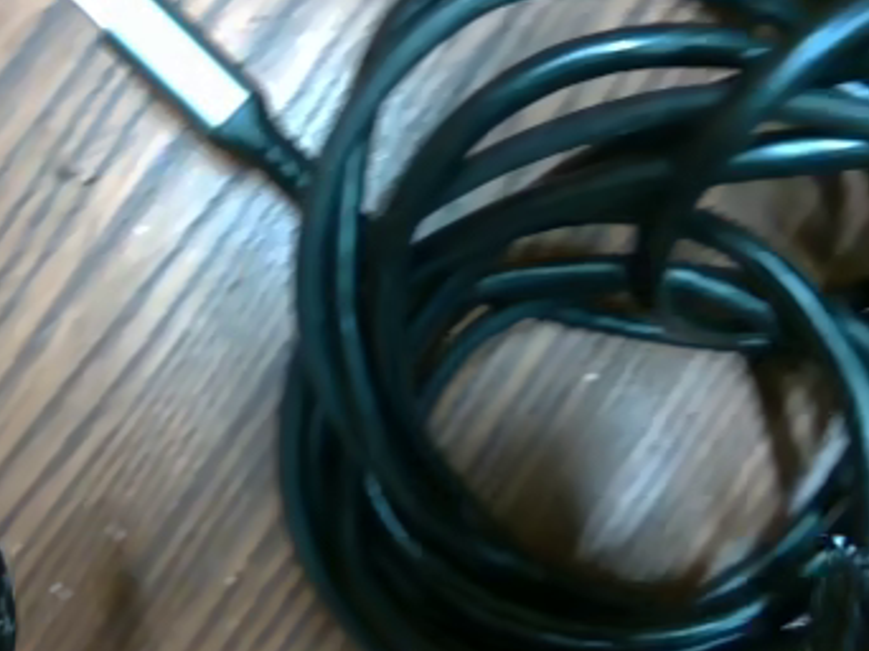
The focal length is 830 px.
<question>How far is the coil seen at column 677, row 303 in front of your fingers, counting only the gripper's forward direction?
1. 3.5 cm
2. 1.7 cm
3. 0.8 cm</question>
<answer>1.</answer>
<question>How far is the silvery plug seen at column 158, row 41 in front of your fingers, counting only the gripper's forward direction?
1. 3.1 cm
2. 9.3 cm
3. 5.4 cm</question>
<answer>3.</answer>
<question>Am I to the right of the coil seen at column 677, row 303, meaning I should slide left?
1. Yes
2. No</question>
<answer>2.</answer>
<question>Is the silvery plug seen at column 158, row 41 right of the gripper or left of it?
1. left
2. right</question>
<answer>1.</answer>
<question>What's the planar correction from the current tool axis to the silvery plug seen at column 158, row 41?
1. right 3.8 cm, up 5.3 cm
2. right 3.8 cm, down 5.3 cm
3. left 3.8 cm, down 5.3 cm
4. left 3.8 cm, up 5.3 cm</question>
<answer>4.</answer>
